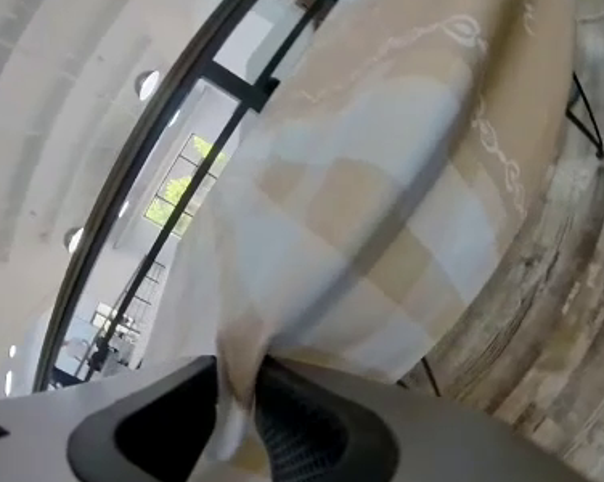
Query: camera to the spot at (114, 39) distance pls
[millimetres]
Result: Approximately 2634 millimetres
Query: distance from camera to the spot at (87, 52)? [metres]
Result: Approximately 2.26 metres
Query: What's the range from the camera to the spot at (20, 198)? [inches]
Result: Approximately 91 inches
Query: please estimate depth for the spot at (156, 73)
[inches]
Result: Approximately 112 inches
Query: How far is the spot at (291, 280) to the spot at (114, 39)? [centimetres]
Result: Approximately 533 centimetres
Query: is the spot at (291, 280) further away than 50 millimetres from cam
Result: Yes
